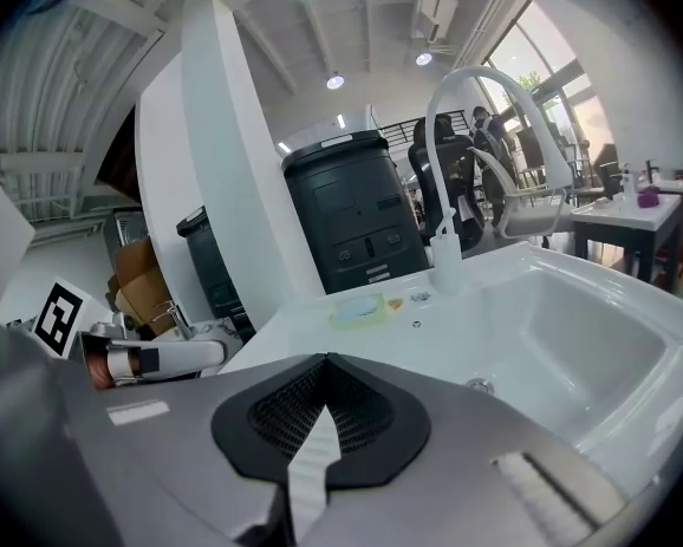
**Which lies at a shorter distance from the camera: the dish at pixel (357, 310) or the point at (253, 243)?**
The dish at pixel (357, 310).

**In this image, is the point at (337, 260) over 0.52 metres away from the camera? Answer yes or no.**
Yes.

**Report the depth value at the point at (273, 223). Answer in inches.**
Roughly 18.2 inches.

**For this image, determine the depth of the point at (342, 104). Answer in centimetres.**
Roughly 354.6 centimetres.

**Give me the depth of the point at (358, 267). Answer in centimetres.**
Roughly 76.4 centimetres.

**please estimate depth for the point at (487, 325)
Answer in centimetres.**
Roughly 30.4 centimetres.

